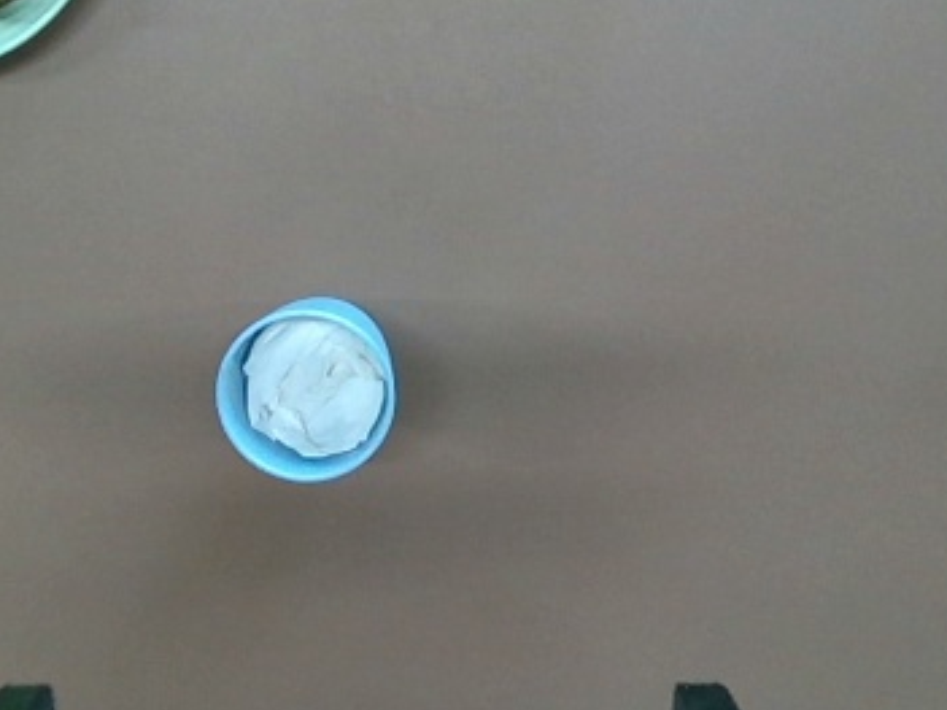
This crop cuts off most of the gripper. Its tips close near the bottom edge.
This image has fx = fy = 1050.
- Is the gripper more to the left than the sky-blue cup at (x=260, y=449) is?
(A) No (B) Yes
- A
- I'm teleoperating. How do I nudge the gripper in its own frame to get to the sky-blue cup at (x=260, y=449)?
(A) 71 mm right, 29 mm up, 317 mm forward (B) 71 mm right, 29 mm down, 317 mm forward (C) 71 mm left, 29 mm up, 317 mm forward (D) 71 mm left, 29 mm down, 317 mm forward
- D
